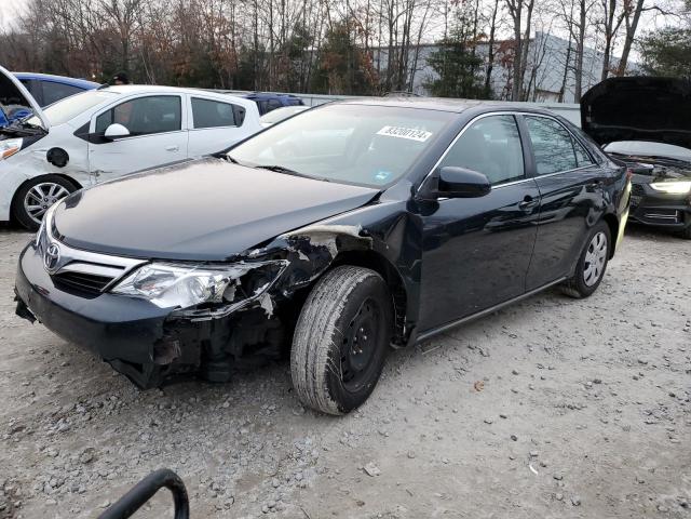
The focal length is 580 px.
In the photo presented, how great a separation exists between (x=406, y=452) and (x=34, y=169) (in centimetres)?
499

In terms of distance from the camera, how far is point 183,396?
2955 mm

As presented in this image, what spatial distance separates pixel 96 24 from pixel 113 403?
38.2 metres

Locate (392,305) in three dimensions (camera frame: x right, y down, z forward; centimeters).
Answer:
(24, 24, 300)

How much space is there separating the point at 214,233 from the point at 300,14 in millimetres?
30297

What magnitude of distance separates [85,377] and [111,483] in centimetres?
89

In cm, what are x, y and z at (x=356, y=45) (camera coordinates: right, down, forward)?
(57, -1080, 2933)

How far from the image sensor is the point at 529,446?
2.76m

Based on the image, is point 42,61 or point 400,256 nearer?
point 400,256

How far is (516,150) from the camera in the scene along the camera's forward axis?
3.81 metres

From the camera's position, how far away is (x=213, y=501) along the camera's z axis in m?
2.26

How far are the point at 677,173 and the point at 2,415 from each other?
8.02 meters

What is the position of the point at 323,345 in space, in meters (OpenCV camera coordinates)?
(-0.10, 0.38, 2.57)

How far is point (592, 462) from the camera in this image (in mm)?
2666

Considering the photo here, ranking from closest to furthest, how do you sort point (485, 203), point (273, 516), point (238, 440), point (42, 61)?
point (273, 516) → point (238, 440) → point (485, 203) → point (42, 61)

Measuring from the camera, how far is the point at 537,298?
4.85 metres

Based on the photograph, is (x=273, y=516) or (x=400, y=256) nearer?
(x=273, y=516)

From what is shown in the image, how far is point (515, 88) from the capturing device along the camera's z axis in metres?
24.8

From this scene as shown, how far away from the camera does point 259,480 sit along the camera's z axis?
2.39m

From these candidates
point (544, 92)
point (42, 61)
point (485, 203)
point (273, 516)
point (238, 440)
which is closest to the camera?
point (273, 516)

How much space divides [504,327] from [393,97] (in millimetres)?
1824

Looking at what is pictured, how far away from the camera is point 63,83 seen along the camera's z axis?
9477 mm

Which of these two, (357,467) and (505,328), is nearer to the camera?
(357,467)
